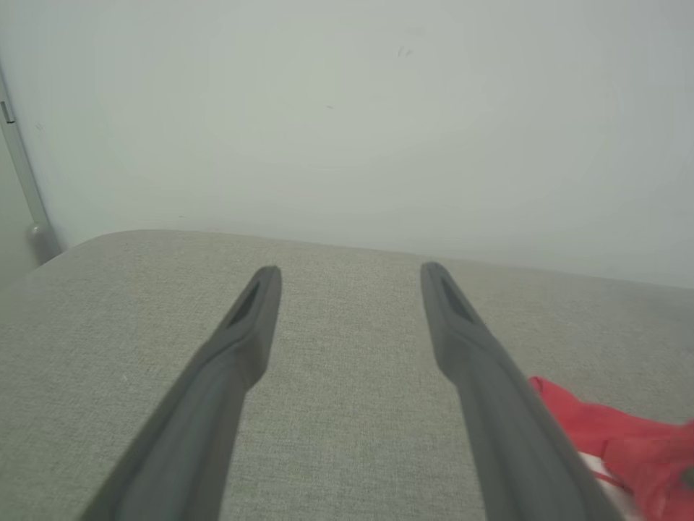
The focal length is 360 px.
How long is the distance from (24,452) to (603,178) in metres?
0.778

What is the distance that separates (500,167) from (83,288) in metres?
0.603

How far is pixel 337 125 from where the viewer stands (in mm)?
584

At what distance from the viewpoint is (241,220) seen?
69.0 centimetres

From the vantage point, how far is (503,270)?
0.458 m

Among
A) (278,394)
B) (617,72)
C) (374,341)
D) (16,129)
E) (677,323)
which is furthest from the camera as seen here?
(16,129)

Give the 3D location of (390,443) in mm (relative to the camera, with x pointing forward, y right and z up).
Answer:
(238, 29, -122)

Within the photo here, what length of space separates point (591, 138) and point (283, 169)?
20.57 inches

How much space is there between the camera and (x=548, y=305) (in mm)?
390

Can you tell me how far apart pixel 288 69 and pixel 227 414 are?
0.586m

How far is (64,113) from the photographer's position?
62.3 cm

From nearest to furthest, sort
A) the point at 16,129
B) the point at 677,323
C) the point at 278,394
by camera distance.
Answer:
the point at 278,394
the point at 677,323
the point at 16,129

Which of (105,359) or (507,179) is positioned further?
(507,179)

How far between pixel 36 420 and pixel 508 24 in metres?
0.678

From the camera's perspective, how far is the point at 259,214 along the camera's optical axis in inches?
26.74

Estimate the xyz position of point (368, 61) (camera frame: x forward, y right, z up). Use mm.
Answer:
(533, 32, 307)

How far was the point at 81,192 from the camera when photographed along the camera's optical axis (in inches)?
27.68

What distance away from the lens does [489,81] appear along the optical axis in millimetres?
527

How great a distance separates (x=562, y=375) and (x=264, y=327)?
306 mm

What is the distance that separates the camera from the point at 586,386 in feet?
0.943

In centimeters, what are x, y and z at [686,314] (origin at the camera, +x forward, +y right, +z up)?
(39.7, 41.0, -6.6)

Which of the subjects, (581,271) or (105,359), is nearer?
(105,359)

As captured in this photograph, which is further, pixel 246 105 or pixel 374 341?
pixel 246 105
